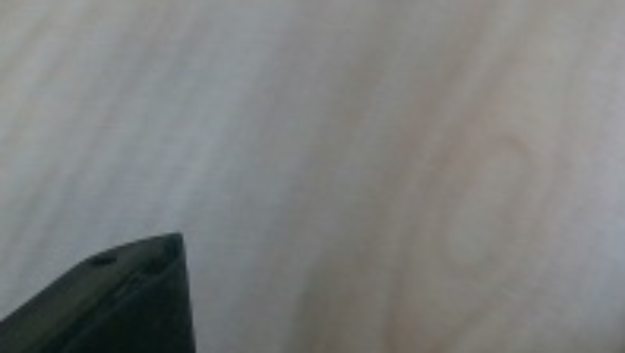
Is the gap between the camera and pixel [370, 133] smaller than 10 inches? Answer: Yes.
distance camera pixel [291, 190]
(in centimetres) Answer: 12.2 centimetres.
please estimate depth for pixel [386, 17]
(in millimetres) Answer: 123 millimetres.
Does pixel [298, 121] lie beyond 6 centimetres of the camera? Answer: Yes.
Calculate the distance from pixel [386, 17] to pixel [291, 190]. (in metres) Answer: 0.035 metres.
